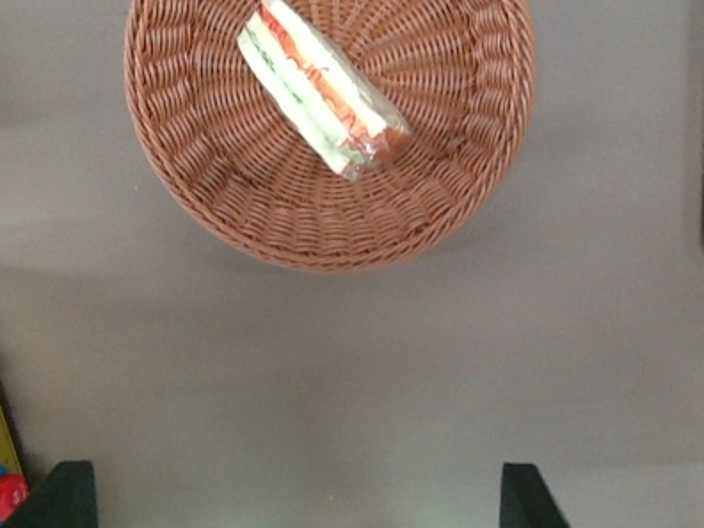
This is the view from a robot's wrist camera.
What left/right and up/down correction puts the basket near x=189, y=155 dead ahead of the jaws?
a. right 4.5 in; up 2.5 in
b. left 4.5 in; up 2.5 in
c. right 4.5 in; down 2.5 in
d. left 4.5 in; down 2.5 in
b
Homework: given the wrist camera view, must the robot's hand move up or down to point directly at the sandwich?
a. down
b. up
b
